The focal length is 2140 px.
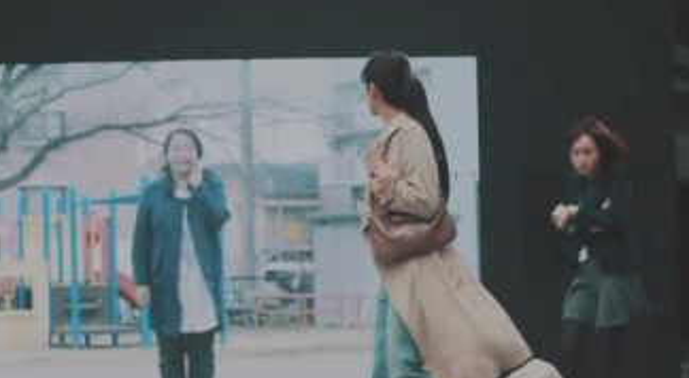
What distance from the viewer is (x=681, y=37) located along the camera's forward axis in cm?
2687

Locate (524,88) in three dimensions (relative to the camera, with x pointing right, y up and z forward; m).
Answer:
(1.09, 0.61, 13.06)

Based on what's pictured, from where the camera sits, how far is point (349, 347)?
42.0ft

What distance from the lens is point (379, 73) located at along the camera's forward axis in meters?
9.10

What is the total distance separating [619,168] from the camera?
1138cm

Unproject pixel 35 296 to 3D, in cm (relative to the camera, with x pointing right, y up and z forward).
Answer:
(-188, -65, 1294)

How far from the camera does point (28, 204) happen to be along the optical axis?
12.9m

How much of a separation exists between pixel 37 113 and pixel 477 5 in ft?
9.04

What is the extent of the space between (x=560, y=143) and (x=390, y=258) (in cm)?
443

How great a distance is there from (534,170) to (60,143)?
114 inches

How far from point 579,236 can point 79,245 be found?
3.20 m

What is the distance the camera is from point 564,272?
13.0 meters

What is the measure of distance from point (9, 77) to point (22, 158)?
51 centimetres

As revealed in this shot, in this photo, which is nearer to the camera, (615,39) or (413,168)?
(413,168)

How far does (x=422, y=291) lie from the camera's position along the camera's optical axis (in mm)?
8849

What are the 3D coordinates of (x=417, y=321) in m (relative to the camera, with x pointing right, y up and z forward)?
(0.30, -0.55, 8.82)

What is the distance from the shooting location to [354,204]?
12.8 metres

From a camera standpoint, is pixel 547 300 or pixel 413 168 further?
pixel 547 300

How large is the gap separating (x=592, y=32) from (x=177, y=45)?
8.33ft

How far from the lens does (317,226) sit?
12.8 metres

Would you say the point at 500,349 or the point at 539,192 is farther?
the point at 539,192
